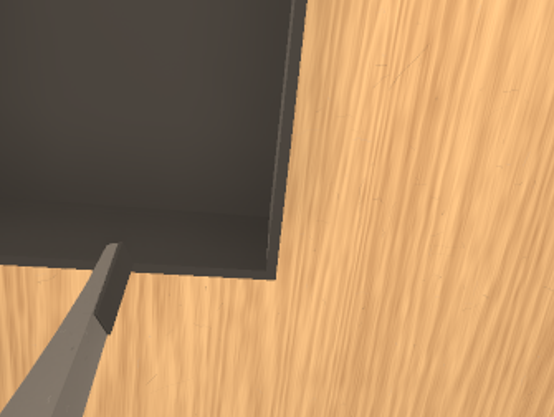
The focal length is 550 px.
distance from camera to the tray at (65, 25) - 8.0 inches
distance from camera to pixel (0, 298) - 10.2 inches
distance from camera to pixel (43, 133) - 8.7 inches
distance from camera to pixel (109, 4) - 7.9 inches
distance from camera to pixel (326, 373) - 11.0 inches
